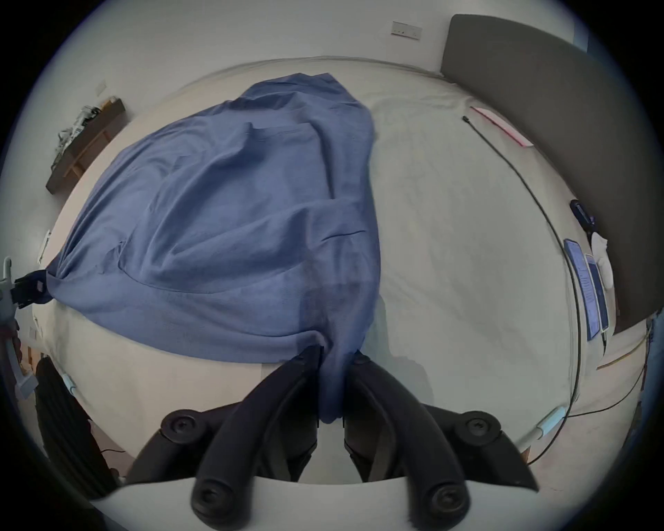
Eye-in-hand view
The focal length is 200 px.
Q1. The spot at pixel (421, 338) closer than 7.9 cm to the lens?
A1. no

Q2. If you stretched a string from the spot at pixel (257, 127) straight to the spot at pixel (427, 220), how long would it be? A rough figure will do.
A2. around 26 cm

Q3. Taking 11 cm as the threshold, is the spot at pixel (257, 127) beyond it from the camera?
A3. yes

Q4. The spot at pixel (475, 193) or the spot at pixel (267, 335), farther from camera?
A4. the spot at pixel (475, 193)

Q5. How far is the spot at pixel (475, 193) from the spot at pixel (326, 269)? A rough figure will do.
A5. around 19 cm

